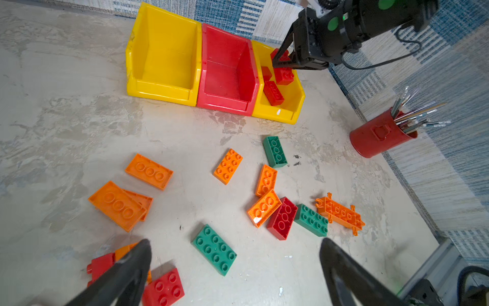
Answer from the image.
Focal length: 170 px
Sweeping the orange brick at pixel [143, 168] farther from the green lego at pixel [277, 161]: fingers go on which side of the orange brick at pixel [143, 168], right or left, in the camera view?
right
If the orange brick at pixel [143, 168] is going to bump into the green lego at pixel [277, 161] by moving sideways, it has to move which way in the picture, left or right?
right
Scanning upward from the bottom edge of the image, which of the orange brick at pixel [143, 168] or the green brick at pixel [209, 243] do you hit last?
the orange brick
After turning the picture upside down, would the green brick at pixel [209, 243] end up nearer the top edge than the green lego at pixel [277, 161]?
yes
